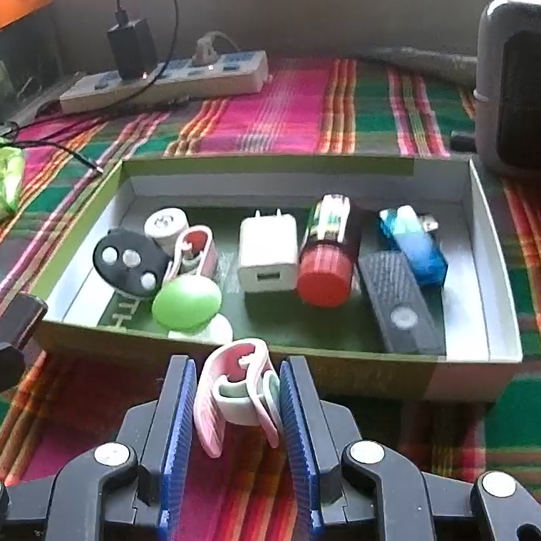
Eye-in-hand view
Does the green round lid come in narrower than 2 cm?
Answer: no
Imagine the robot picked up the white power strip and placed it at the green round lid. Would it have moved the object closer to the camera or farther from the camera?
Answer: closer
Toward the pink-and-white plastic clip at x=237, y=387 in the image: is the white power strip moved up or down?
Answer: down
